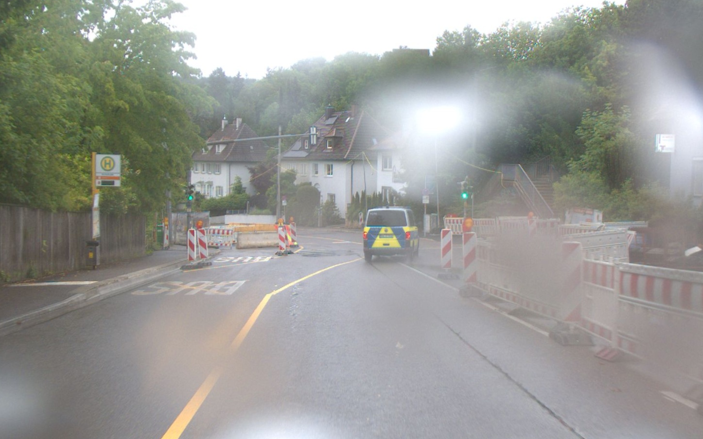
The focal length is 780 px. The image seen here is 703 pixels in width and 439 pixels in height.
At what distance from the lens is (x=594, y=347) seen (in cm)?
1004

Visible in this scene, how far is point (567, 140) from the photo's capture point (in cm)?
4613

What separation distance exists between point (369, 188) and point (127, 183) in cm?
4981

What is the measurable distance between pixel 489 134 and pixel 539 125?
23.3 ft

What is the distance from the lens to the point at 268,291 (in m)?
17.3

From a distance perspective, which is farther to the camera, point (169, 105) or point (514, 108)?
point (514, 108)

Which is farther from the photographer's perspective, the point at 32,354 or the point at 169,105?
the point at 169,105

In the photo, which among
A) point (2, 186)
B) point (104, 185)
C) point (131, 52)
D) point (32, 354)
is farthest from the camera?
point (131, 52)

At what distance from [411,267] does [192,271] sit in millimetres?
6889

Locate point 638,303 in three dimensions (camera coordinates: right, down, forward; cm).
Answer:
(322, 90, 878)

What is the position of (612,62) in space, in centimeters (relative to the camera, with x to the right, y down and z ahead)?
(1444, -828, 4335)

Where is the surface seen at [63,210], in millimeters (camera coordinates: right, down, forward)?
(-7876, -250, 21516)

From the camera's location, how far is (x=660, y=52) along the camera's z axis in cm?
4674

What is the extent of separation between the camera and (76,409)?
6523 millimetres

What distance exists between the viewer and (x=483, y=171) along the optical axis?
56863 millimetres

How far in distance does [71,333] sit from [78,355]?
187cm

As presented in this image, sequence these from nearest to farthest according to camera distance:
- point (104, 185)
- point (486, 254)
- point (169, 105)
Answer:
point (486, 254) → point (104, 185) → point (169, 105)

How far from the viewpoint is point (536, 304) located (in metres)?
12.8

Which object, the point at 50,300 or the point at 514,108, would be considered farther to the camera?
the point at 514,108

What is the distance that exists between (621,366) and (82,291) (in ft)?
36.0

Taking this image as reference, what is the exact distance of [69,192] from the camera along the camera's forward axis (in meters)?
21.1

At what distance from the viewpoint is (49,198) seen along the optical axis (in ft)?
64.3

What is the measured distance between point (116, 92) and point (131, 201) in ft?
12.2
